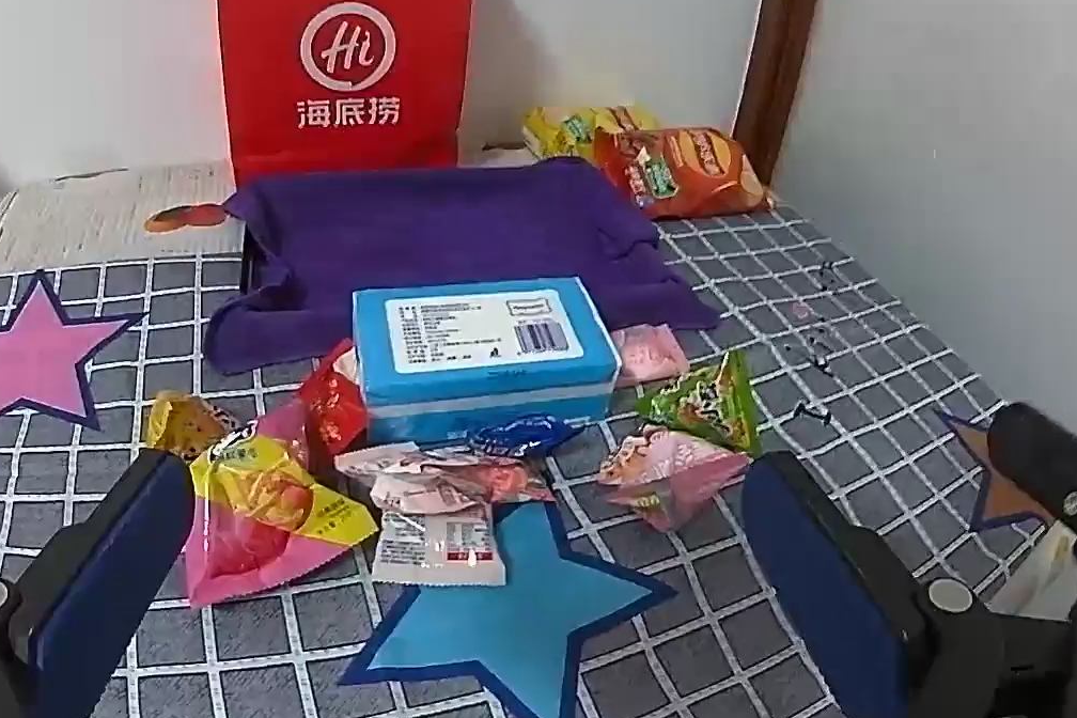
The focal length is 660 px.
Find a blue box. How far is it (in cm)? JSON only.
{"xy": [459, 357], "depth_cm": 37.9}
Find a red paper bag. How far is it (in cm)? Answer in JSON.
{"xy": [341, 5], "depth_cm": 52.2}
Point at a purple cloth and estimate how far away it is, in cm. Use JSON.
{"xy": [329, 236], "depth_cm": 56.6}
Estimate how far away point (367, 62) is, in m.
0.560
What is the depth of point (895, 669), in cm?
5.5
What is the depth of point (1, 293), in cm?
45.4
